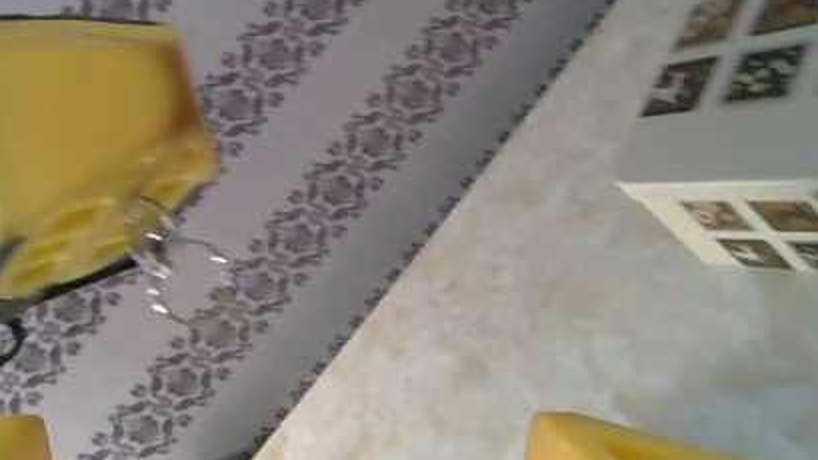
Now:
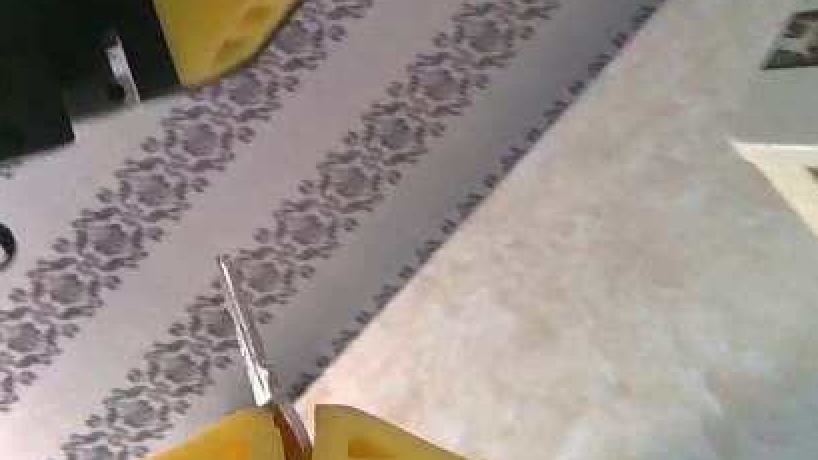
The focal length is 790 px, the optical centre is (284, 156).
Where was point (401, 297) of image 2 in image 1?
[350, 345]
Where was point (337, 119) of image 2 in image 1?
[280, 179]
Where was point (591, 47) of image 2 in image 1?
[513, 98]
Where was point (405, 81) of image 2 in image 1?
[342, 140]
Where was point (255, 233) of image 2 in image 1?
[209, 292]
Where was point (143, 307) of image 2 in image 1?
[104, 370]
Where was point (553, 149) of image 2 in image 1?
[481, 196]
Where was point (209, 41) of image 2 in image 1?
moved
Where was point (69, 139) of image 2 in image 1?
moved
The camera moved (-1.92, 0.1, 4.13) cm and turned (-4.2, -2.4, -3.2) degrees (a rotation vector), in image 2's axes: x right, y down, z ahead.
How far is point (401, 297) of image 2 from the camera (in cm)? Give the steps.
In image 1: (350, 345)
Lens distortion: small
Corrected for the turn = (350, 345) rotated by (4.2, 2.4, 3.2) degrees = (373, 290)
Disparity in x = 373 - 401 = -28 px
Pixels from centre = 373 - 284 = 89 px
Depth = (focal length · move right - pixels from centre · move ahead) / disparity = (790 · (-1.92) - 89 · 4.13) / (-28) = (-1516.8 - 367.57) / (-28) = -1884.37 / (-28) = 67.3 cm
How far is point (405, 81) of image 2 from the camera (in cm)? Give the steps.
In image 1: (342, 140)
Lens distortion: small
Corrected for the turn = (342, 140) rotated by (4.2, 2.4, 3.2) degrees = (378, 86)
Disparity in x = 378 - 405 = -27 px
Pixels from centre = 378 - 284 = 94 px
Depth = (focal length · move right - pixels from centre · move ahead) / disparity = (790 · (-1.92) - 94 · 4.13) / (-27) = (-1516.8 - 388.22) / (-27) = -1905.02 / (-27) = 70.6 cm
